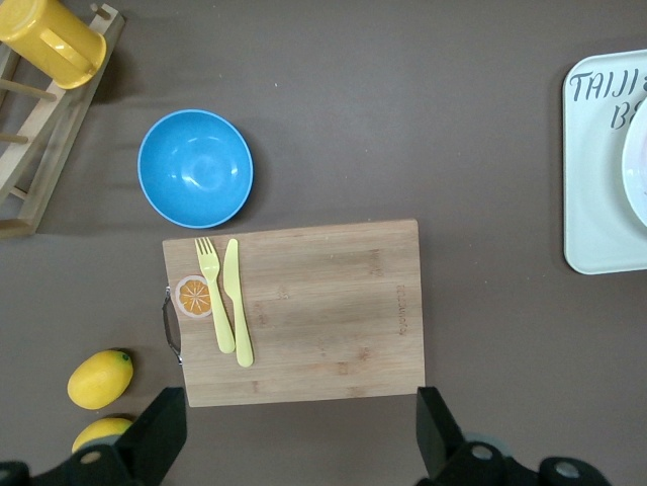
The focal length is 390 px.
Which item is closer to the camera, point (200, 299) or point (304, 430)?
point (200, 299)

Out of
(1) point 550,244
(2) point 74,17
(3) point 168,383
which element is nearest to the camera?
(2) point 74,17

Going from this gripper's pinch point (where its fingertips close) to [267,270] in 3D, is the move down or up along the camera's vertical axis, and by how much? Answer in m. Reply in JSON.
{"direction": "up", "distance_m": 0.032}

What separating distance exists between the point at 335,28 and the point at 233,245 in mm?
294

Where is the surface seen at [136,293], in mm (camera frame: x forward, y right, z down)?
(531, -258, 62)

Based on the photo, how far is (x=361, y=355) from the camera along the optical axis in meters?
0.524

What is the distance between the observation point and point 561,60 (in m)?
0.469

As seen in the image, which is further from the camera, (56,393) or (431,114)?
(56,393)

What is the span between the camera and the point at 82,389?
0.492 meters

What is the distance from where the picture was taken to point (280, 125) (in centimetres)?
49.0

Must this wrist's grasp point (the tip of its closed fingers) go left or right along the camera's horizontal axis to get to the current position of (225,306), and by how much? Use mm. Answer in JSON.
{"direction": "left", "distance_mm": 122}

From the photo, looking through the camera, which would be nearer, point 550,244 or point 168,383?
point 550,244

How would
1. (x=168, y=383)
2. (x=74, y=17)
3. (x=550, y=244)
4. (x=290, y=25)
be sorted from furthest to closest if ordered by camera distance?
(x=168, y=383) → (x=550, y=244) → (x=290, y=25) → (x=74, y=17)

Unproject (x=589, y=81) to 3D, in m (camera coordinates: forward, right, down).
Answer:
(0.471, 0.319, -0.201)

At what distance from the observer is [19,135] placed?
433 millimetres

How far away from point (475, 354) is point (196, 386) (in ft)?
1.262

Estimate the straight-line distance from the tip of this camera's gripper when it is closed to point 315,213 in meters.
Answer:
0.359

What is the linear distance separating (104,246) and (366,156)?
36.7cm

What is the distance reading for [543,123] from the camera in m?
0.482

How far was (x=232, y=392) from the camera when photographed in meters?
0.537

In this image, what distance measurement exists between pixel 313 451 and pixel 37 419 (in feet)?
1.327

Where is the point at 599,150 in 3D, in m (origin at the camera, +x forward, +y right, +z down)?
(0.484, 0.341, -0.121)

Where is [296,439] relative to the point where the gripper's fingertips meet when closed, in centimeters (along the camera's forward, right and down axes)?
(39.6, -3.3, 21.4)

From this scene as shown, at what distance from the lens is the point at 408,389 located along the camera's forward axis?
0.528 metres

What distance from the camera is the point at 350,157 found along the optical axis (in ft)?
1.624

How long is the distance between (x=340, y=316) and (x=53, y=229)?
0.401 metres

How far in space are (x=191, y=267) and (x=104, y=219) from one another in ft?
0.443
